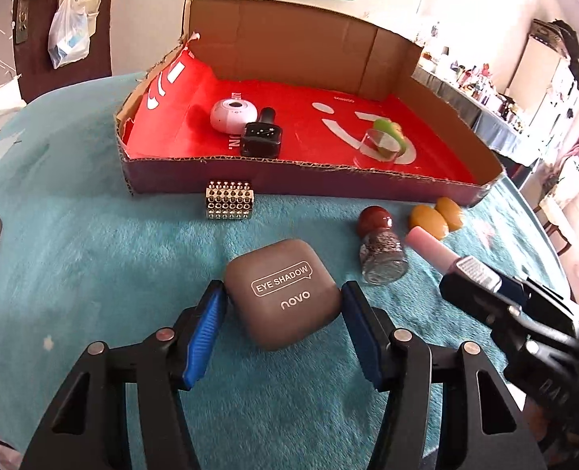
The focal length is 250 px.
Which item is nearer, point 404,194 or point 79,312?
point 79,312

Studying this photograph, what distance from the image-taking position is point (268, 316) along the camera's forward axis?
0.100 metres

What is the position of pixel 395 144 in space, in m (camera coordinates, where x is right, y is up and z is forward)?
(0.104, 0.088, 0.217)

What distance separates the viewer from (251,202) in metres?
0.156

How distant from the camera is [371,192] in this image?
19.6 centimetres

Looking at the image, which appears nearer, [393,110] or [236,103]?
[236,103]

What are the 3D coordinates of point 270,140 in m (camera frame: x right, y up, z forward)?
(-0.015, 0.078, 0.195)

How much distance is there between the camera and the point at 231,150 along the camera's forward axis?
0.684ft

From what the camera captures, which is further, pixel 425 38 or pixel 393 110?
pixel 425 38

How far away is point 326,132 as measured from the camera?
262 mm

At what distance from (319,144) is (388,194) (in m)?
0.090

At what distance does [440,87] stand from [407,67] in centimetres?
115.9

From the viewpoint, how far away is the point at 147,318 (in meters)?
0.113

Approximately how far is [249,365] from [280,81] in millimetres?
383

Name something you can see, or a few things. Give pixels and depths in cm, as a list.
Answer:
- white round gadget (232,115): 20.6 cm
- shallow cardboard box (305,175): 16.3 cm
- red-brown ball cap (374,220): 16.7 cm
- grey-brown eye shadow case (285,300): 10.6 cm
- black bottle (263,139): 19.4 cm
- studded silver cylinder (229,201): 15.1 cm

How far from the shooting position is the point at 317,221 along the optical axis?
0.182 meters

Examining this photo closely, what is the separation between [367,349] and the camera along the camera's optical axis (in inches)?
3.19

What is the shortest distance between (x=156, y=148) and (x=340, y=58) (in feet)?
1.050
